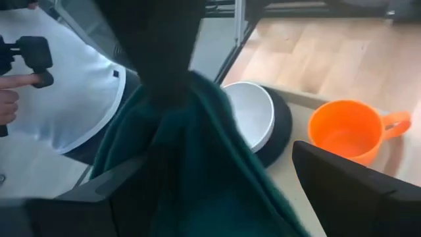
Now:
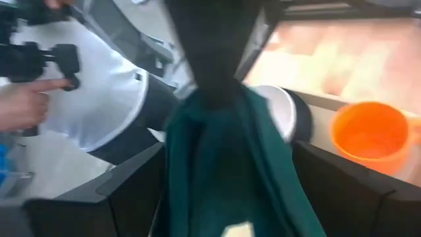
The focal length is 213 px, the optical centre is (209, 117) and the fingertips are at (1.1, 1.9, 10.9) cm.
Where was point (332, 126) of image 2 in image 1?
[310, 125]
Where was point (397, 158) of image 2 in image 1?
[371, 155]
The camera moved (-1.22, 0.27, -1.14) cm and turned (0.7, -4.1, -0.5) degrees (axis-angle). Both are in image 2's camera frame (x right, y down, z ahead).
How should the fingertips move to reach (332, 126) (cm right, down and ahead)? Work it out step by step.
Match in image 1: (310, 125)
Lens distortion: small
Without the rotation = (310, 125) rotated by (-0.7, 4.1, 0.5) degrees = (329, 129)
Shift in x = 329 − 332 = -3 px, too small to triangulate
Depth ≈ 30.8 cm
Right of the camera = (x − centre x) × depth ÷ focal length = (332 − 209) × 30.8 ÷ 213 = 17.8 cm
Down from the camera = (y − centre y) × depth ÷ focal length = (126 − 117) × 30.8 ÷ 213 = 1.3 cm
From the fingertips = (right, down, depth) − fingertips = (17.8, 1.3, 30.8) − (1.1, 1.9, 10.9) = (16.7, -0.6, 19.9) cm
Is that point where the fingertips would close? no
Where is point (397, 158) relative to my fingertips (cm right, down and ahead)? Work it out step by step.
Match in image 1: (371, 155)
Lens distortion: small
Without the rotation = (371, 155) rotated by (-0.7, 4.1, 0.5) degrees = (397, 162)
Shift in y = 162 − 158 = 4 px, too small to triangulate
Depth ≈ 25.0 cm
Right of the camera ≈ 22.4 cm
Down from the camera ≈ 4.9 cm
From the fingertips = (right, down, depth) − fingertips = (22.4, 4.9, 25.0) − (1.1, 1.9, 10.9) = (21.3, 3.0, 14.1) cm
Is that point where the fingertips would close? no
